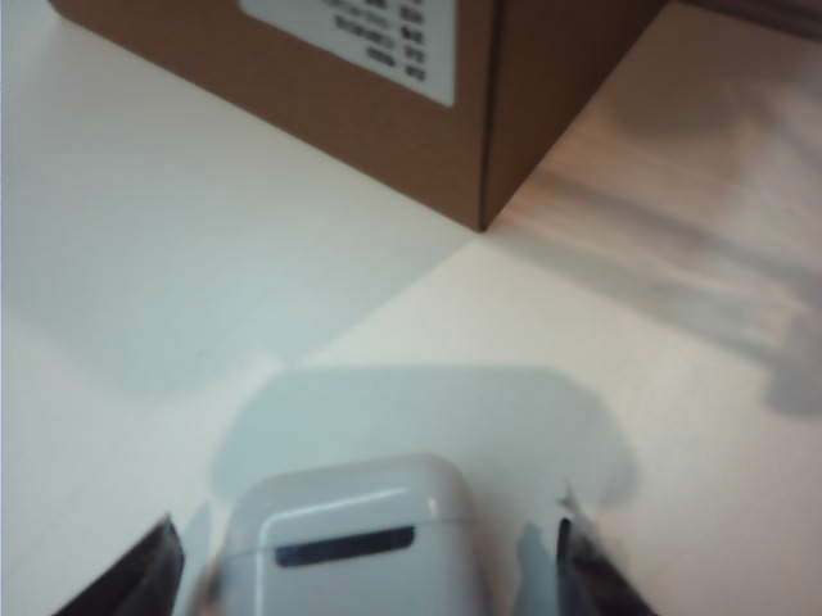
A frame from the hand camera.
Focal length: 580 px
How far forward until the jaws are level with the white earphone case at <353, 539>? ~1.3 cm
